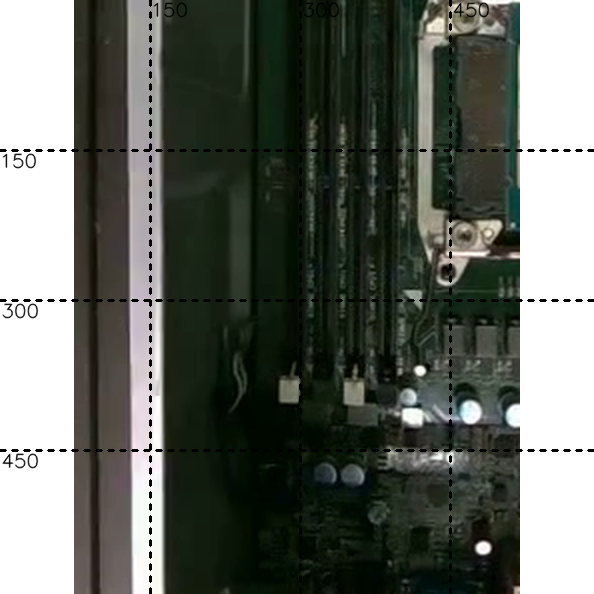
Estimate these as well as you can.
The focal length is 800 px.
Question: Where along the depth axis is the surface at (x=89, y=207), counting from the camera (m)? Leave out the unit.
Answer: 0.116

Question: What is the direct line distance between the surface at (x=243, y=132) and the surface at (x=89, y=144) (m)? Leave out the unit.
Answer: 0.138

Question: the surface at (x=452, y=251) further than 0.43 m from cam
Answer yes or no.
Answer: No.

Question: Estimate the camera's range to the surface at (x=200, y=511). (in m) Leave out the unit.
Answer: 0.211

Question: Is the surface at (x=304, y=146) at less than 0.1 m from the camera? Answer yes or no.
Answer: No.

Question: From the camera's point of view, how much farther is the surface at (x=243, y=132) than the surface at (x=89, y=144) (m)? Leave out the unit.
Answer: 0.134

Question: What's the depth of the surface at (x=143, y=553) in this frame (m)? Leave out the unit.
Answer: 0.125

